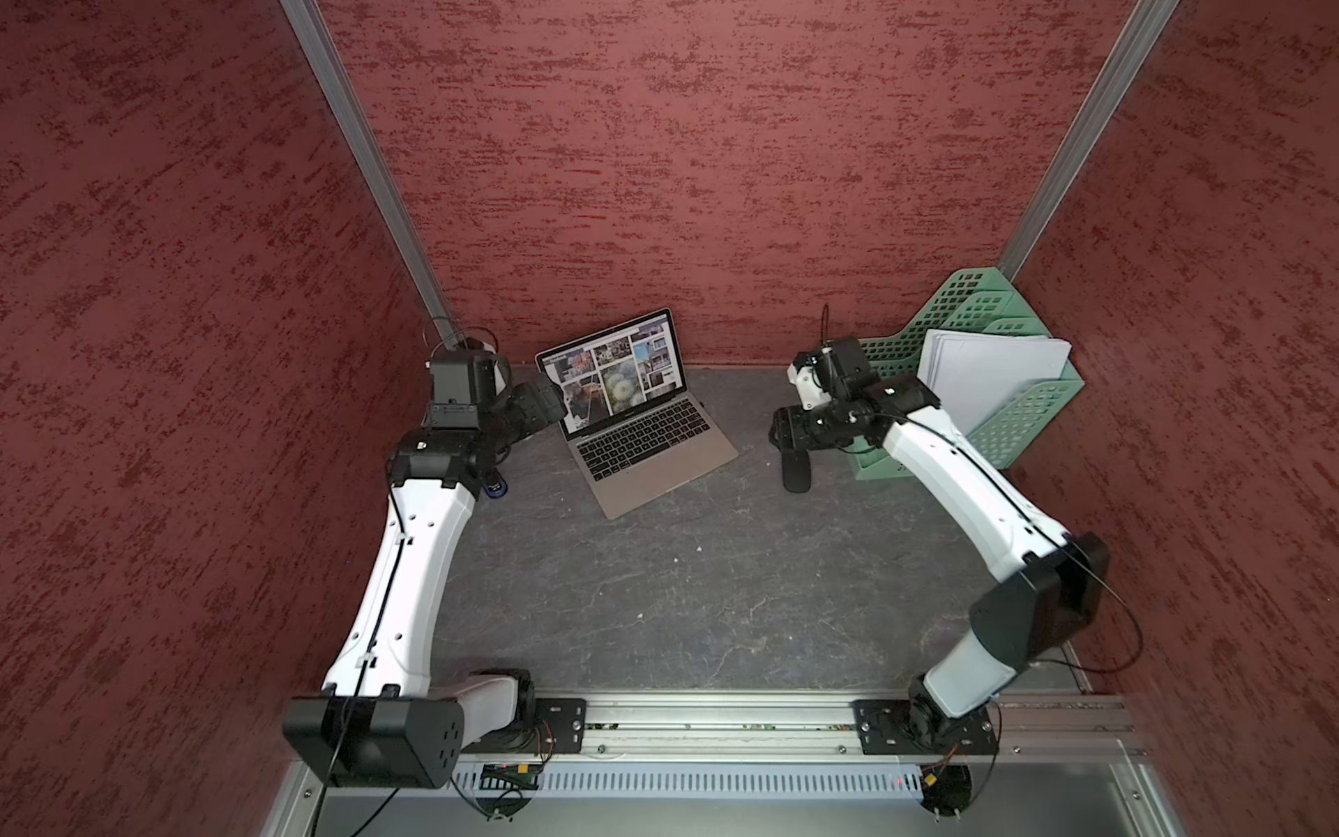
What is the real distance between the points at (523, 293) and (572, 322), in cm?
12.5
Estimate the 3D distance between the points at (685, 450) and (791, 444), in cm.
37.7
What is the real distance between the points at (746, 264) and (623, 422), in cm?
42.9
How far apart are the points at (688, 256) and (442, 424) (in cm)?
65.1
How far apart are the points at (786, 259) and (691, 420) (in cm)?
39.3
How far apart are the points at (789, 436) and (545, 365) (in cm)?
51.4
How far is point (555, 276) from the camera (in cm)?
106.5
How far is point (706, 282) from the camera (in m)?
1.07
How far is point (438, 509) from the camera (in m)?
0.46
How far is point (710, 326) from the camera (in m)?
1.17
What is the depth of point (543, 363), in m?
0.99
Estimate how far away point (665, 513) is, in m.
0.99
